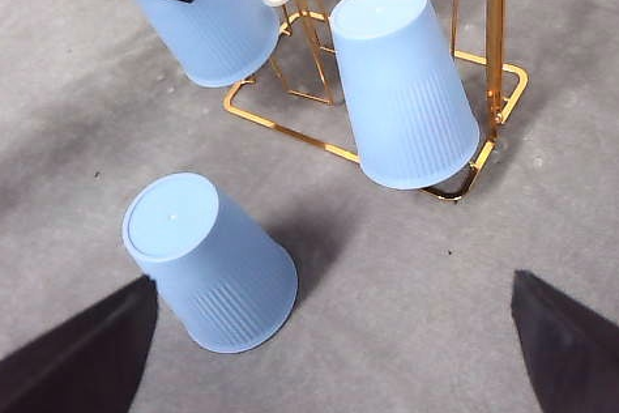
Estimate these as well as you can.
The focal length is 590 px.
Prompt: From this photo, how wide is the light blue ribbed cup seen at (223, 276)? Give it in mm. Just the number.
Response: 67

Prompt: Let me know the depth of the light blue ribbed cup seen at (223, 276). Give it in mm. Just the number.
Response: 332

